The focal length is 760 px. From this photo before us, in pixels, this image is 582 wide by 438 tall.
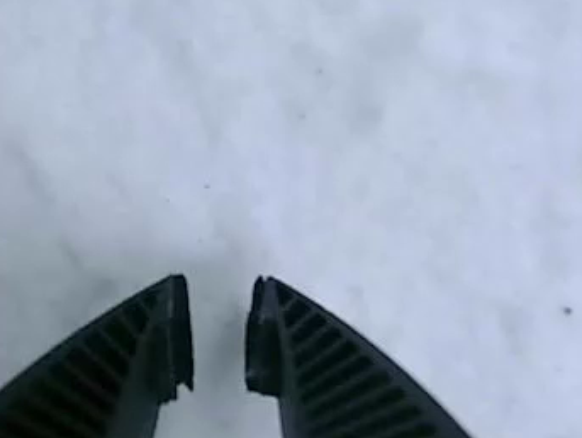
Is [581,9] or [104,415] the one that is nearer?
[104,415]

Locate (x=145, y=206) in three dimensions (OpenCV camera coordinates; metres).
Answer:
(-0.026, -0.002, 0.135)

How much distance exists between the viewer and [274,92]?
13.5cm

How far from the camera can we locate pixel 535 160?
137 mm

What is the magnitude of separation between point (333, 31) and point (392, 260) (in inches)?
1.65

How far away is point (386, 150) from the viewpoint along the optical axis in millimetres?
136

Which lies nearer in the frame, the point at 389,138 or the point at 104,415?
the point at 104,415

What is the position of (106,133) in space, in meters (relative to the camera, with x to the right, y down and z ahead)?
(-0.033, -0.015, 0.134)

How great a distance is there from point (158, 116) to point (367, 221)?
0.136 ft

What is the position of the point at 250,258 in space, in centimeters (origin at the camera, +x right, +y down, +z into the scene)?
(-0.7, 0.7, 13.7)

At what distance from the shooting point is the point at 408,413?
9.8 centimetres

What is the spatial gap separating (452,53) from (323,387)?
0.066 meters

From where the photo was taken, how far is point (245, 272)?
137 mm

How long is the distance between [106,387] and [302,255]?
46 mm

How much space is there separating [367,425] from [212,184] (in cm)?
5.6

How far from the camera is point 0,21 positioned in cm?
13.2

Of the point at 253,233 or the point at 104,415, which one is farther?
the point at 253,233

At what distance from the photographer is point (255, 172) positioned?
0.136 m

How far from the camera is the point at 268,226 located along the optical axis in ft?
0.447

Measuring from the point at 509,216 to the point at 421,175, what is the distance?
0.017 meters

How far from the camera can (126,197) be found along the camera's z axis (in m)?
0.135
